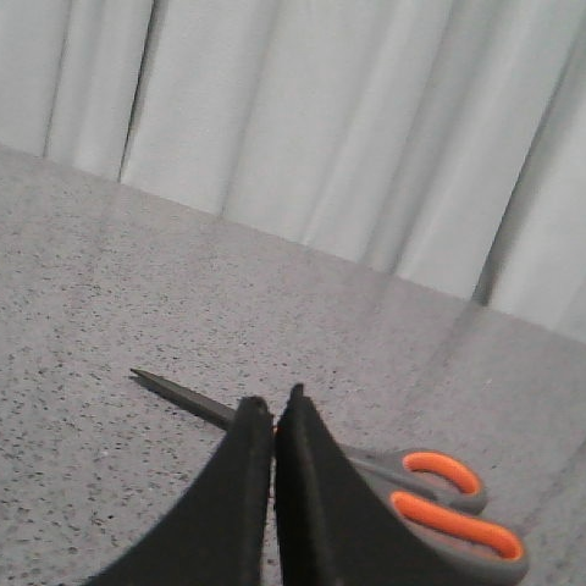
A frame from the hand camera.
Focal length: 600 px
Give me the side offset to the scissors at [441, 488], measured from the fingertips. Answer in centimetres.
right 8.0
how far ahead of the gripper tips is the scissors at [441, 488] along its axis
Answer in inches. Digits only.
5.3
